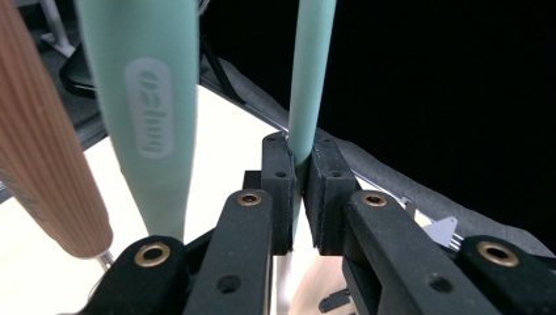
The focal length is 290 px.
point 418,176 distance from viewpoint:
1.37 meters
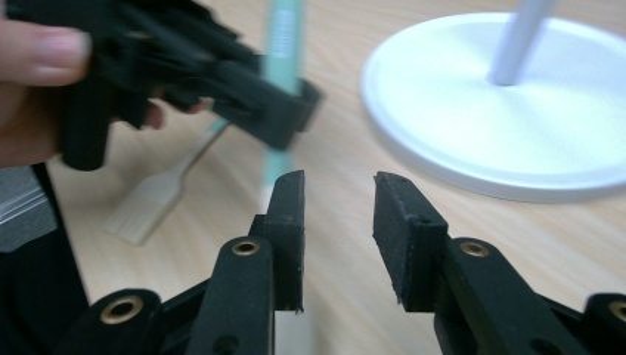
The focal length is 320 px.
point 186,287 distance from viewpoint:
0.18 meters
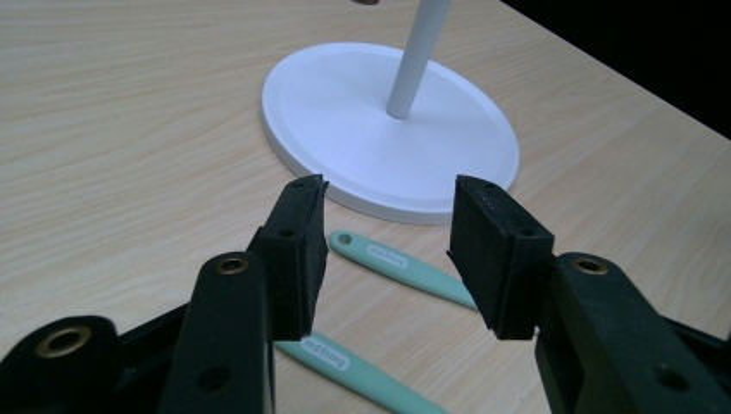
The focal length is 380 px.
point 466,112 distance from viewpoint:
0.32 meters
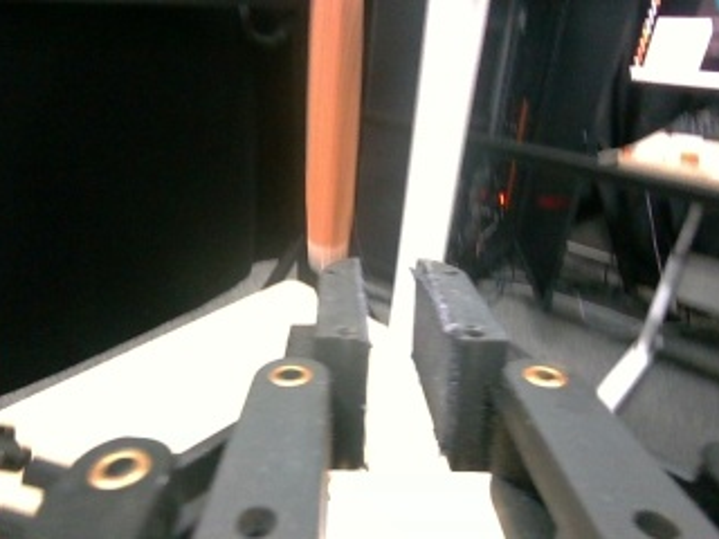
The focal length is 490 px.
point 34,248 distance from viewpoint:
1.12 meters
